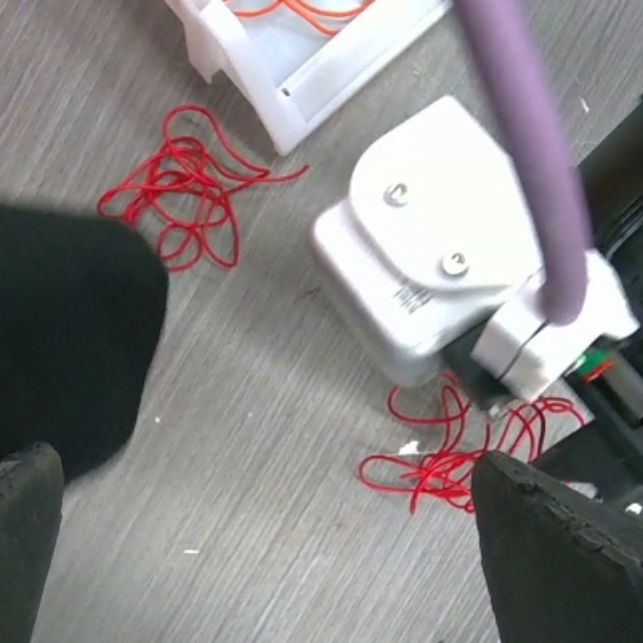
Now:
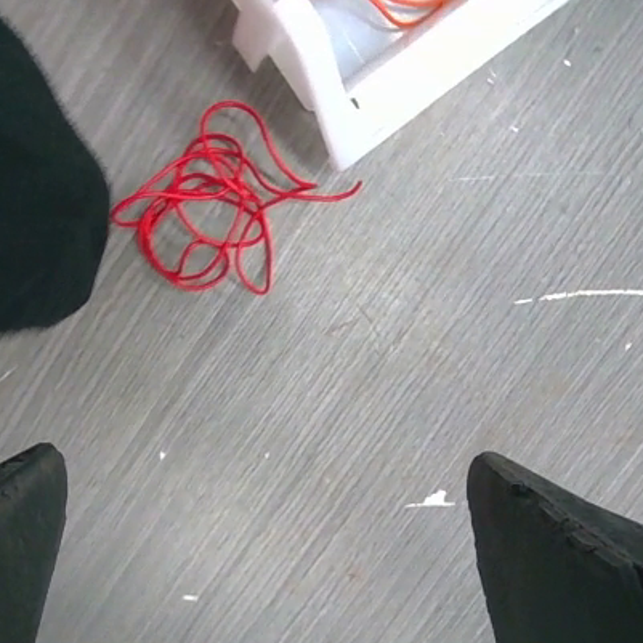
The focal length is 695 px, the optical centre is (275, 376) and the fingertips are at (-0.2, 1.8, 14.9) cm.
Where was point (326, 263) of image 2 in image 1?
[287, 239]
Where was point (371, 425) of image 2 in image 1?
[342, 382]
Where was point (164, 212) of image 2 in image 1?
[144, 206]
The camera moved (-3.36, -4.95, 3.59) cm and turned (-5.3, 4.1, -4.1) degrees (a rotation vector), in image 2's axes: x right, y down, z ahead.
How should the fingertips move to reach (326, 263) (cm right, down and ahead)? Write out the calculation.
Match in image 1: (287, 239)
Lens distortion: small
With the camera's turn undone = (287, 239) rotated by (5.3, -4.1, 4.1) degrees = (249, 170)
Disparity in y = 170 − 263 = -93 px
Pixels from centre = 170 − 376 = -206 px
Depth = (focal length × move down − pixels from centre × move ahead) ÷ disparity = (695 × (-4.95) − (-206) × 3.59) ÷ (-93) = (-3440.25 − (-739.54)) ÷ (-93) = -2700.71 ÷ (-93) = 29.0 cm
Right of the camera = (x − centre x) × depth ÷ focal length = (326 − 275) × 29.0 ÷ 695 = 2.1 cm
Down from the camera = (y − centre y) × depth ÷ focal length = (263 − 376) × 29.0 ÷ 695 = -4.7 cm
From the fingertips = (right, down, depth) − fingertips = (2.1, -4.7, 29.0) − (-0.2, 1.8, 14.9) = (2.3, -6.5, 14.1) cm
Between the fingers? no
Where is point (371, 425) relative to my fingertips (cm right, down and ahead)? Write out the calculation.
Match in image 1: (342, 382)
Lens distortion: small
With the camera's turn undone = (342, 382) rotated by (5.3, -4.1, 4.1) degrees = (294, 321)
Disparity in y = 321 − 425 = -104 px
Pixels from centre = 321 − 376 = -55 px
Depth = (focal length × move down − pixels from centre × move ahead) ÷ disparity = (695 × (-4.95) − (-55) × 3.59) ÷ (-104) = (-3440.25 − (-197.45)) ÷ (-104) = -3242.8 ÷ (-104) = 31.2 cm
Right of the camera = (x − centre x) × depth ÷ focal length = (371 − 275) × 31.2 ÷ 695 = 4.3 cm
Down from the camera = (y − centre y) × depth ÷ focal length = (425 − 376) × 31.2 ÷ 695 = 2.2 cm
From the fingertips = (right, down, depth) − fingertips = (4.3, 2.2, 31.2) − (-0.2, 1.8, 14.9) = (4.5, 0.4, 16.3) cm
Between the fingers? no
